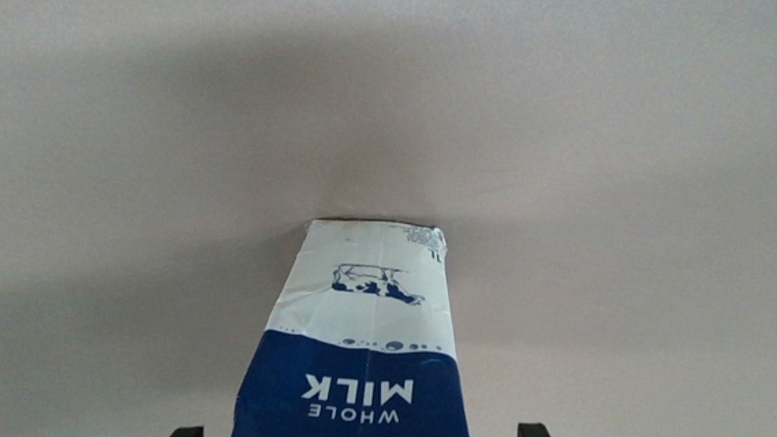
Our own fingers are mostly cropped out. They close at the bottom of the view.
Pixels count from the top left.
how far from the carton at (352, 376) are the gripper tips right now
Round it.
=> 2 centimetres
